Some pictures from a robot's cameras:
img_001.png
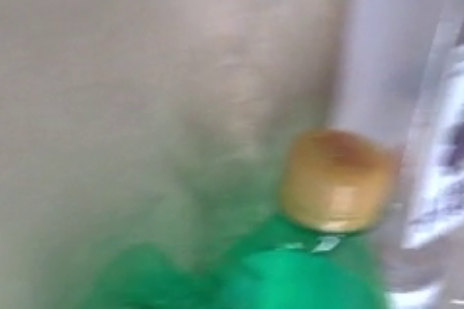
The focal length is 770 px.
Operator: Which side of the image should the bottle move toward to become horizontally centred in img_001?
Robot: Left
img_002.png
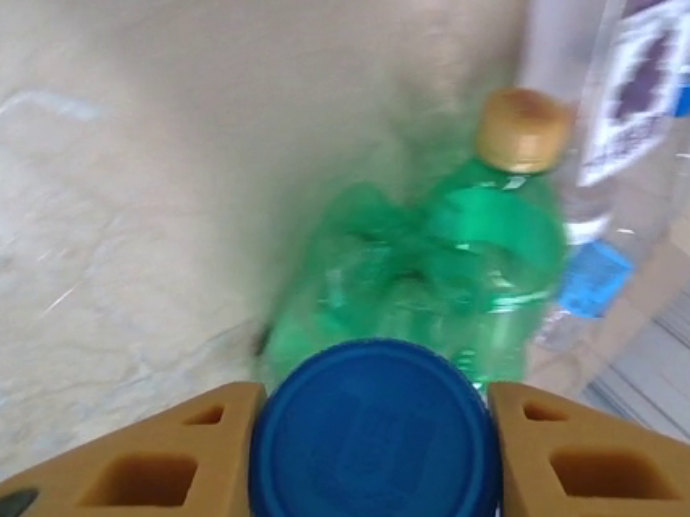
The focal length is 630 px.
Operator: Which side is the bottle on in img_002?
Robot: Right
